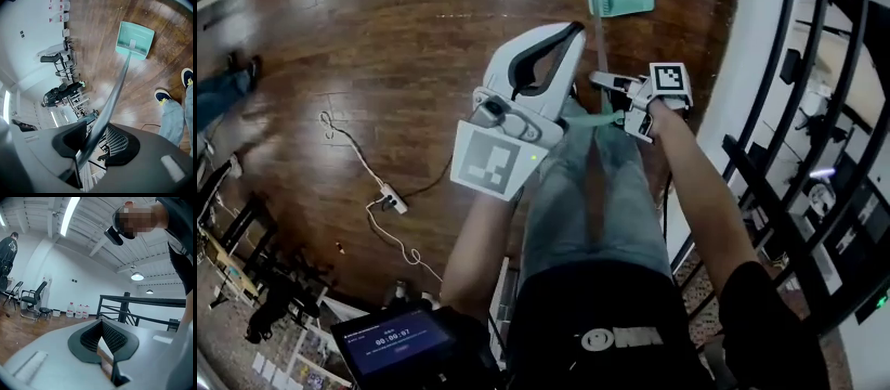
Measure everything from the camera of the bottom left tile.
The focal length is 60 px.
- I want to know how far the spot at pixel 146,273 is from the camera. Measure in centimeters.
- approximately 288.1 cm
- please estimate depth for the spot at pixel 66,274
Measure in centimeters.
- approximately 209.4 cm
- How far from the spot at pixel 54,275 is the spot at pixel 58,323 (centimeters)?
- approximately 163.2 cm
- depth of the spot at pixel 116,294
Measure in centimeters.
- approximately 338.6 cm
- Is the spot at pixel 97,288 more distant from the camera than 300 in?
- no
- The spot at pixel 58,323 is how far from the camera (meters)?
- approximately 1.287 m
